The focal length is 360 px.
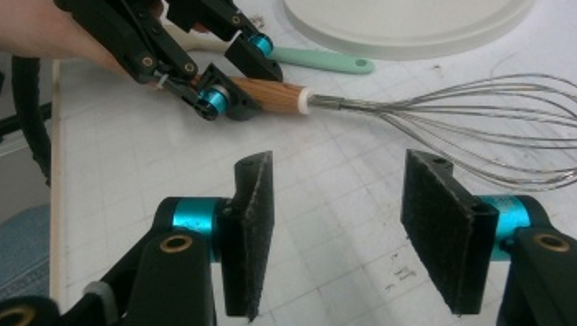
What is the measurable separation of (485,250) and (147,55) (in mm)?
191

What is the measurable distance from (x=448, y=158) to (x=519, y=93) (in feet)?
0.226

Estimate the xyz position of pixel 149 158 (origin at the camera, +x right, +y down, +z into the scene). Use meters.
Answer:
(-0.090, -0.003, 0.237)

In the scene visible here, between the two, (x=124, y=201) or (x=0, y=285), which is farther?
(x=0, y=285)

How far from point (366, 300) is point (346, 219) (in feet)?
0.137

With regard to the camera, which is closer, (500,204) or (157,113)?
(500,204)

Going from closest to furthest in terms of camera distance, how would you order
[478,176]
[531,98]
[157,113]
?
[478,176] → [531,98] → [157,113]

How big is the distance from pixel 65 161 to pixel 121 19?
0.112 m

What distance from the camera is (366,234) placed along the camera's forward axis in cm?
17.9

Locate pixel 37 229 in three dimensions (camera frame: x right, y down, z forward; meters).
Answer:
(-0.212, 0.056, 0.309)

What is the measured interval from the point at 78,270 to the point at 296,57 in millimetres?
192

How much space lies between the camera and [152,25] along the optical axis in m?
0.202

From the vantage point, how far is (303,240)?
0.183 metres

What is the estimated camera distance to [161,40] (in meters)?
0.203

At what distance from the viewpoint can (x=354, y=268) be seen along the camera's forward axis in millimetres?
169

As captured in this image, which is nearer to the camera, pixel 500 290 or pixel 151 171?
pixel 500 290

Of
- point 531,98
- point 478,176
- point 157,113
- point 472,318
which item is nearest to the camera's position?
point 472,318

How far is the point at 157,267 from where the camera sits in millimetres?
62

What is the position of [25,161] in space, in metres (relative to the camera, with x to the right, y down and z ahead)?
(-0.853, -0.005, 1.195)

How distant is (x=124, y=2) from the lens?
197 millimetres

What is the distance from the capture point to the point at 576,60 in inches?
8.75

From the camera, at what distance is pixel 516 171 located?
184 millimetres

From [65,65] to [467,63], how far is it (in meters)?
0.328
